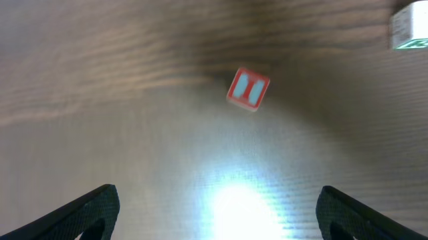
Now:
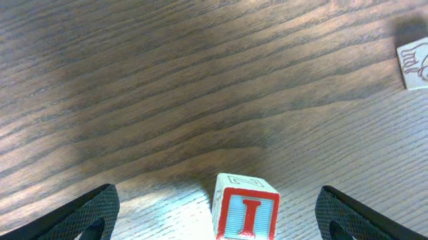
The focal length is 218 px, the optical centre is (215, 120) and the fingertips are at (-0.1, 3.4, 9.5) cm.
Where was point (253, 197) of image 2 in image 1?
[253, 78]
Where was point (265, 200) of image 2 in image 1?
[260, 80]
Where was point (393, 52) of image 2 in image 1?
[387, 20]
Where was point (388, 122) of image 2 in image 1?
[368, 69]
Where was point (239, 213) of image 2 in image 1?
[243, 85]
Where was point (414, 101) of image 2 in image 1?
[394, 59]
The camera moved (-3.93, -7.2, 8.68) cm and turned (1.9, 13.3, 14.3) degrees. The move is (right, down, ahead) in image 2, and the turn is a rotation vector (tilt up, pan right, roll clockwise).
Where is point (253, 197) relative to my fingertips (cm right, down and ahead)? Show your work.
In image 1: (253, 78)
Lens distortion: small
Corrected for the turn = (253, 78) rotated by (-1.9, -13.3, -14.3) degrees = (192, 84)
Shift in y = 84 − 197 = -113 px
Pixels from centre = 84 − 120 = -36 px
Depth = (focal length × move down − pixels from centre × move ahead) ÷ shift = (218 × (-7.2) − (-36) × 8.68) ÷ (-113) = (-1569.6 − (-312.48)) ÷ (-113) = -1257.12 ÷ (-113) = 11.1 cm
Right of the camera = (x − centre x) × depth ÷ focal length = (253 − 215) × 11.1 ÷ 218 = 1.9 cm
Down from the camera = (y − centre y) × depth ÷ focal length = (197 − 120) × 11.1 ÷ 218 = 3.9 cm
From the fingertips = (right, down, depth) − fingertips = (1.9, 3.9, 11.1) − (-0.1, 3.4, 9.5) = (2.0, 0.5, 1.6) cm
Between the fingers? maybe
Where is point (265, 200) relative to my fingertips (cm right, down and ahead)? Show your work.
In image 1: (260, 80)
Lens distortion: small
Corrected for the turn = (260, 80) rotated by (-1.9, -13.3, -14.3) degrees = (199, 85)
Shift in y = 85 − 200 = -115 px
Pixels from centre = 85 − 120 = -35 px
Depth = (focal length × move down − pixels from centre × move ahead) ÷ shift = (218 × (-7.2) − (-35) × 8.68) ÷ (-115) = (-1569.6 − (-303.8)) ÷ (-115) = -1265.8 ÷ (-115) = 11.0 cm
Right of the camera = (x − centre x) × depth ÷ focal length = (265 − 215) × 11.0 ÷ 218 = 2.5 cm
Down from the camera = (y − centre y) × depth ÷ focal length = (200 − 120) × 11.0 ÷ 218 = 4.0 cm
From the fingertips = (right, down, depth) − fingertips = (2.5, 4.0, 11.0) − (-0.1, 3.4, 9.5) = (2.6, 0.6, 1.5) cm
Between the fingers? maybe
